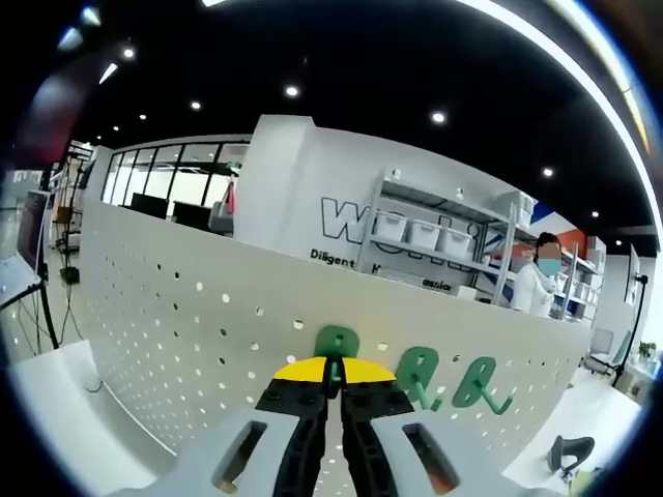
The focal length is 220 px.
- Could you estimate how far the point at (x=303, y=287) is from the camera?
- 12.2 centimetres
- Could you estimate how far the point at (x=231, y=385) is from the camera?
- 13.3 centimetres
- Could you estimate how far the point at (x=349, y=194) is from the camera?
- 251.7 centimetres
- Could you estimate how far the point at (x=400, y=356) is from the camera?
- 11.7 centimetres
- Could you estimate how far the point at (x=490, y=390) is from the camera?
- 10.9 centimetres
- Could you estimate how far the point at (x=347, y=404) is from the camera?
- 6.5 centimetres
